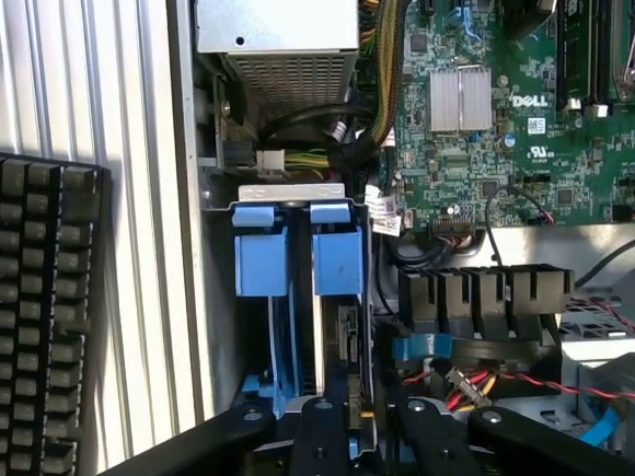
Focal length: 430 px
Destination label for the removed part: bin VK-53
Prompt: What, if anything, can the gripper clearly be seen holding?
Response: It can't clearly be seen holding anything.

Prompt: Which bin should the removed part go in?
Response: VK-53

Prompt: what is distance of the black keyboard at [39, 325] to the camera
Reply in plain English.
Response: 0.315 m, roughly.

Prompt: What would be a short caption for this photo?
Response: Inside an open desktop computer

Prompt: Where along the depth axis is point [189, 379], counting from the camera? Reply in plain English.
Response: About 0.355 m from the camera.

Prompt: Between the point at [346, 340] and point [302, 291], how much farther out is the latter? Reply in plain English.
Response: About 0.033 m further away.

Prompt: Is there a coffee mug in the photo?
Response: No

